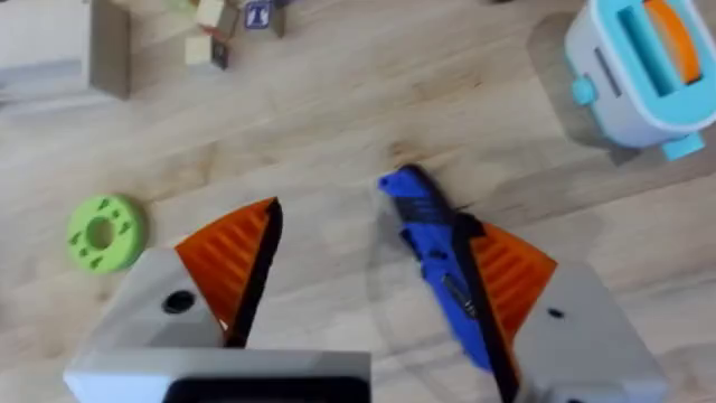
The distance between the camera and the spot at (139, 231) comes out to 457 millimeters.
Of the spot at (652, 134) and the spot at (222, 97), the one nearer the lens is the spot at (652, 134).
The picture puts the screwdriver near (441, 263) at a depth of 368 millimeters.
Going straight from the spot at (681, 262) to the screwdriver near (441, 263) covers 218 millimeters.
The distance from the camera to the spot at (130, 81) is 487 millimeters.
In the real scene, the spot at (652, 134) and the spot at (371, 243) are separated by 258 millimeters, point to point.
